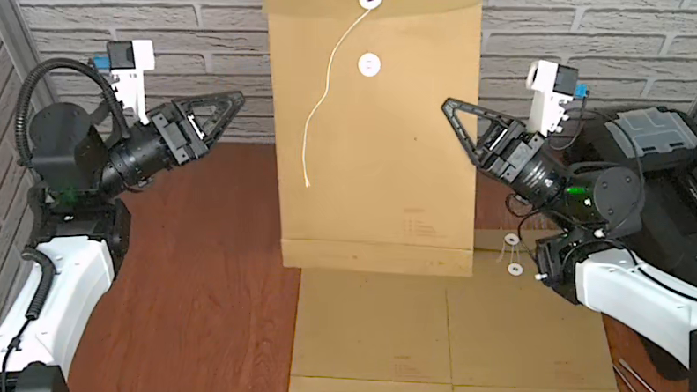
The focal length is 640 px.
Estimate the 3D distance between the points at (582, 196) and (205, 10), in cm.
68.9
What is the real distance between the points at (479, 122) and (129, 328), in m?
0.629
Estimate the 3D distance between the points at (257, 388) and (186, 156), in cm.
40.9
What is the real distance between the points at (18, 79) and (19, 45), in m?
0.065
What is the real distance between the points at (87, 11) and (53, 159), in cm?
55.0
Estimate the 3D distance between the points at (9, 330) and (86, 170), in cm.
17.9
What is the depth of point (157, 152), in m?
0.690
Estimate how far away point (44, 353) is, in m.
0.481
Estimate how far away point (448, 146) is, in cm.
71.2
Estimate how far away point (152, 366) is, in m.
0.954
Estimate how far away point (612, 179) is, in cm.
63.5
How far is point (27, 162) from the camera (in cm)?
59.2
